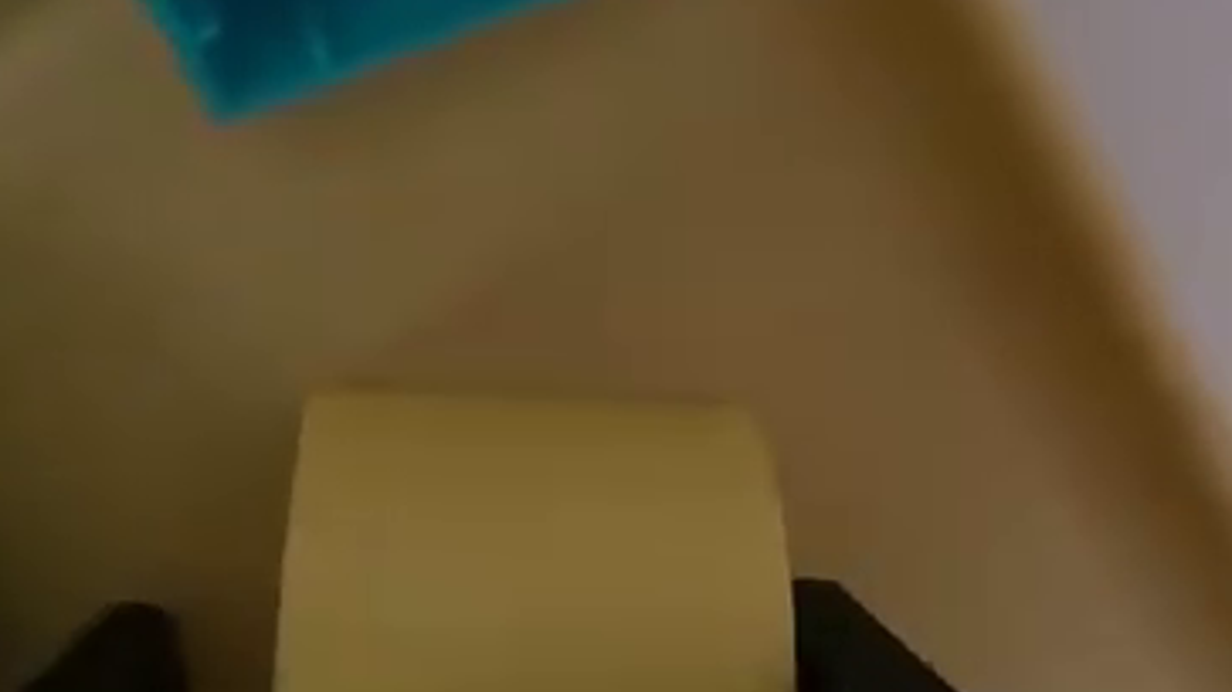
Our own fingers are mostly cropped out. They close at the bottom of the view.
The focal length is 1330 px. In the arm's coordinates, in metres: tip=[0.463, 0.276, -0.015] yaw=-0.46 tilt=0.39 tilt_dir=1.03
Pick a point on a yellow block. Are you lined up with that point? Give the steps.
Yellow block: at (534, 663)
Spot straight below the gripper: (480, 666)
Gap right in the picture ≈ 0.003 m
Gap up in the picture ≈ 0.005 m
Picture right, in the arm's axes = (cos(yaw), sin(yaw)) = (cos(-0.46), sin(-0.46)) = (0.896, -0.444)
Picture up, in the arm's axes = (-sin(yaw), cos(yaw)) = (0.444, 0.896)
Move = gap right × picture right + gap up × picture up = 0.003 × (0.896, -0.444) + 0.005 × (0.444, 0.896) = (0.005, 0.003) m
New position = tip + move = (0.463, 0.276) + (0.005, 0.003) = (0.468, 0.279) m
Length of the move = √(0.005² + 0.003²) = 0.006 m
Lined up (within 0.02 m)? 0.006 < 0.02, so yes
